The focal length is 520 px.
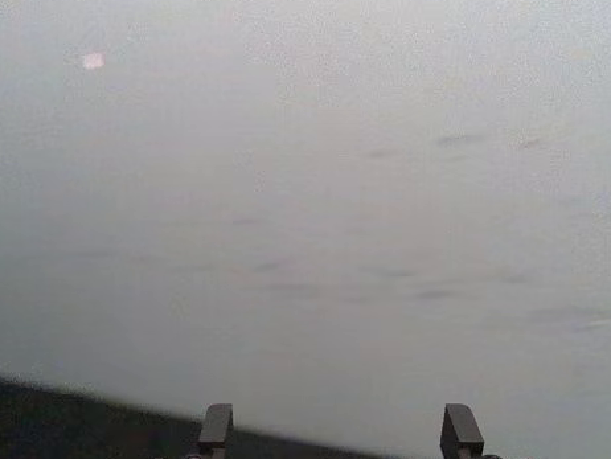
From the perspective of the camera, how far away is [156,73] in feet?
1.43

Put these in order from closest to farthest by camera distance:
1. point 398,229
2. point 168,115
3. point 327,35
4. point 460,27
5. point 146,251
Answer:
1. point 460,27
2. point 327,35
3. point 398,229
4. point 168,115
5. point 146,251

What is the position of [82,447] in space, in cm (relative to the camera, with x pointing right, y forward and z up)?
(-21.9, 50.2, -21.5)

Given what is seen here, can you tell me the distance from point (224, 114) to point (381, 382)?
0.26m

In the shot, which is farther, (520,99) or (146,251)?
(146,251)

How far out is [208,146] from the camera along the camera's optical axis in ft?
1.44

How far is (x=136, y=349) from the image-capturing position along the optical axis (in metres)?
0.55

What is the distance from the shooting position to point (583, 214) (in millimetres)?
349

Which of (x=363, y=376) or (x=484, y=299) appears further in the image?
(x=363, y=376)

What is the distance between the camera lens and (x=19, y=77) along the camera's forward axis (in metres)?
0.49

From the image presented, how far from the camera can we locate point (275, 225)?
0.44 metres

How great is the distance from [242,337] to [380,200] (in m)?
0.19

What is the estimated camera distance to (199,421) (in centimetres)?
52.6

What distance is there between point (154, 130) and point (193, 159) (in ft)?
0.14

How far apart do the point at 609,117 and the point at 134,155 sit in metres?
0.37

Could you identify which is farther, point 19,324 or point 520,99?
point 19,324

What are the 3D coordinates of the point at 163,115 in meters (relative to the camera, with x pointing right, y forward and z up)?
(-0.119, 0.444, 0.095)

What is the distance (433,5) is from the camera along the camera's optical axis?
0.34m

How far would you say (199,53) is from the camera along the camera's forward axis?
415 millimetres

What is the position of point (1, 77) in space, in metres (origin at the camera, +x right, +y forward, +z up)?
(-0.283, 0.495, 0.142)

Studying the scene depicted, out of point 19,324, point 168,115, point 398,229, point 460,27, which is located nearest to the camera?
point 460,27

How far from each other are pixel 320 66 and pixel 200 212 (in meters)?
0.17

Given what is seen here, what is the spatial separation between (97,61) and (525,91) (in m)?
0.34
